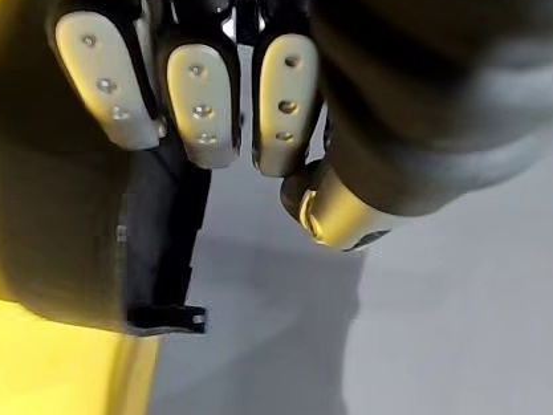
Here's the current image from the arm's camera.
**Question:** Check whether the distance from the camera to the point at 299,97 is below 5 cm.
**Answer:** No

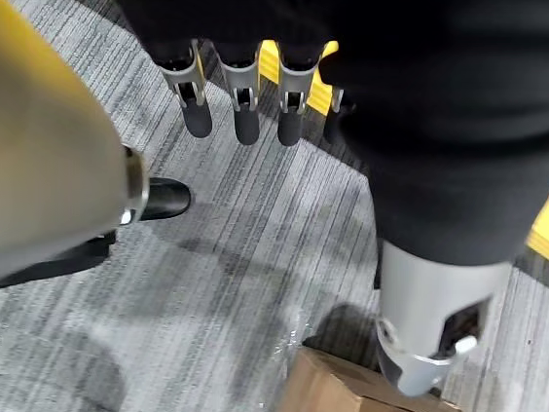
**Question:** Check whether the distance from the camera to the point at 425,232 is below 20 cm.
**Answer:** Yes

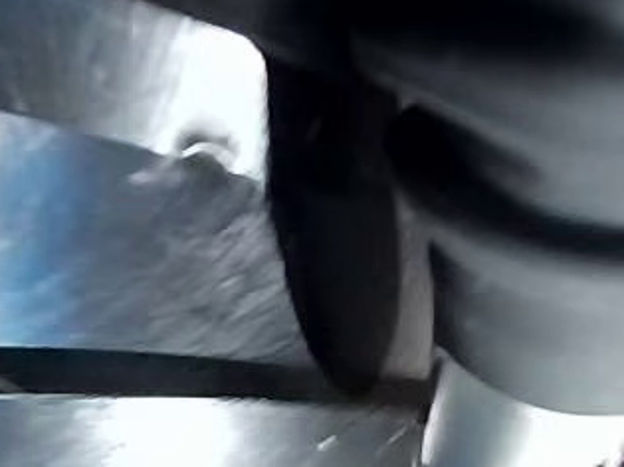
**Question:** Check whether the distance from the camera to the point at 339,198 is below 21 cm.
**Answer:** Yes

